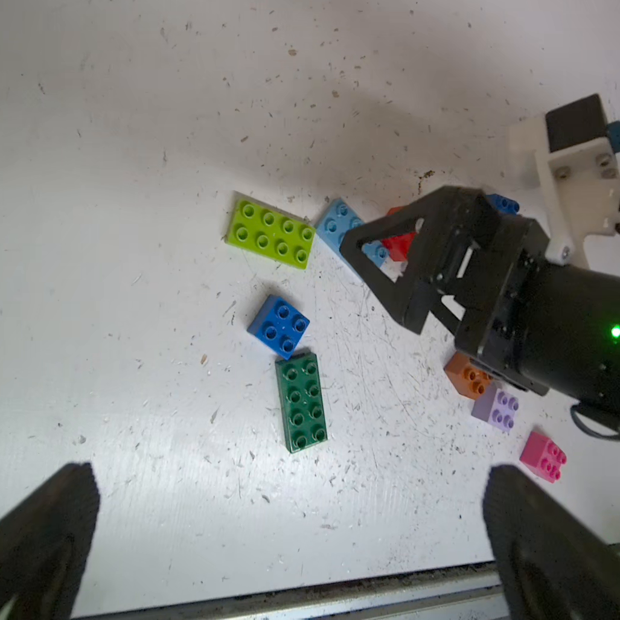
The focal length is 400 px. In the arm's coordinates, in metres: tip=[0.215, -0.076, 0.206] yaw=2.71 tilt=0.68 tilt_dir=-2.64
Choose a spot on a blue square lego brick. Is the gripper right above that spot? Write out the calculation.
Blue square lego brick: pixel (278, 326)
Where the gripper would land: (167, 356)
Error right in the picture ≈ 0.074 m
Error up in the picture ≈ 0.016 m
Picture right, in the arm's axes = (cos(yaw), sin(yaw)) = (cos(2.71), sin(2.71)) = (-0.908, 0.418)
Picture up, in the arm's axes = (-sin(yaw), cos(yaw)) = (-0.418, -0.908)
Move = error right × picture right + error up × picture up = 0.074 × (-0.908, 0.418) + 0.016 × (-0.418, -0.908) = (-0.074, 0.016) m
Goal = tip + move = (0.215, -0.076) + (-0.074, 0.016) = (0.141, -0.060) m
Distance to move = √((-0.074)² + 0.016²) = 0.076 m
Lined up (within 0.02 m)? 0.076 ≥ 0.02, so no
